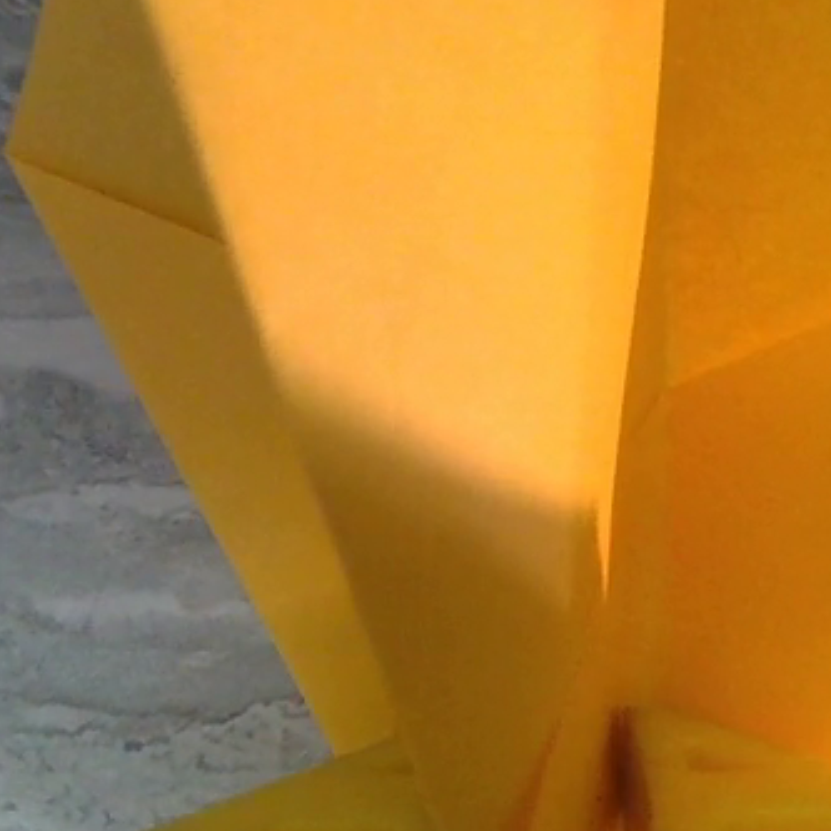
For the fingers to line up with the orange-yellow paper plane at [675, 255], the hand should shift 1cm to the right.
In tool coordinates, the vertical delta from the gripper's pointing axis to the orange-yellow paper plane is 5cm up.
